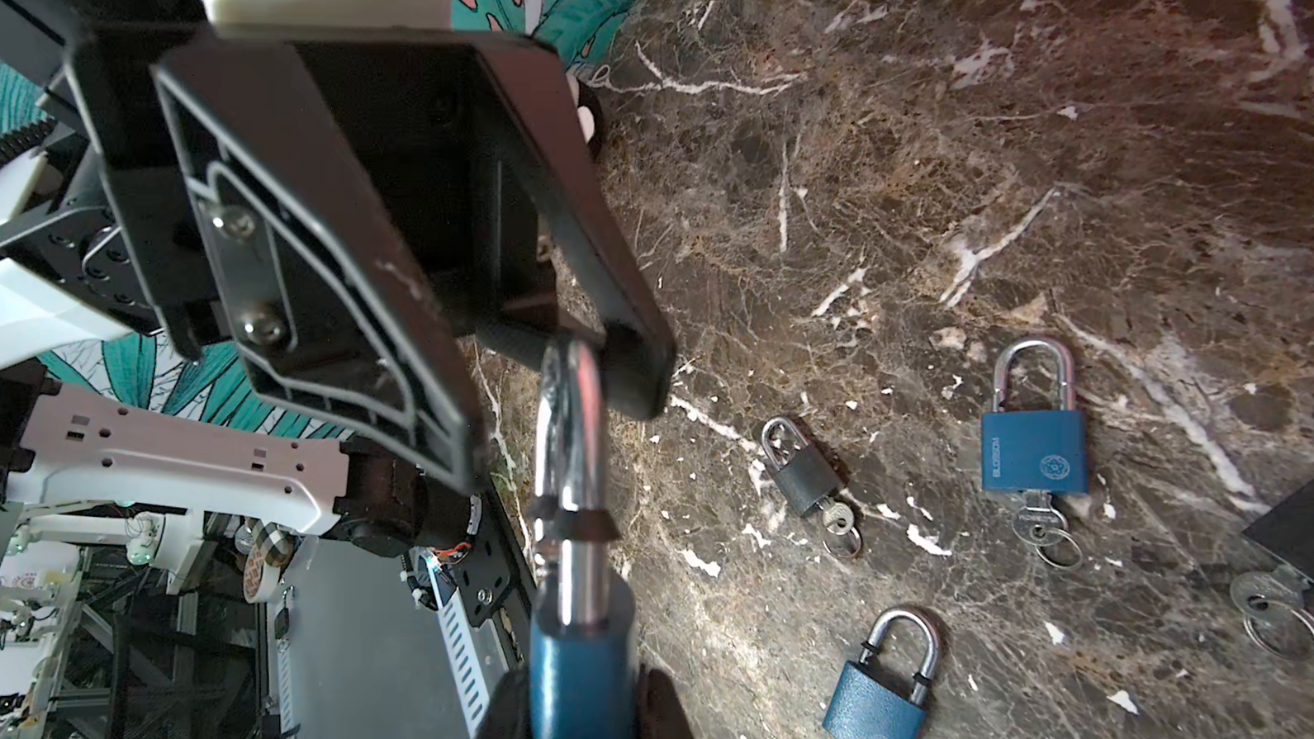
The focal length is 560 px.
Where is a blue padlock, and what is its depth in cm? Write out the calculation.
Location: (576, 735)
Edges: (538, 598), (634, 599)
Apparent size = sqrt((634 - 538)^2 + (599 - 598)^2) = 96 px
Physical size: about 1.3 cm
Distance from the camera = focal length * physical size / apparent size = 560 * 1.3 / 96 = 7.6 cm
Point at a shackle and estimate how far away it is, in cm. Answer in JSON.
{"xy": [567, 419], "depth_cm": 7.5}
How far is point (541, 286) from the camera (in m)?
0.14
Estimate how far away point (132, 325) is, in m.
0.22
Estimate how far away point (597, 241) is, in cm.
9.7
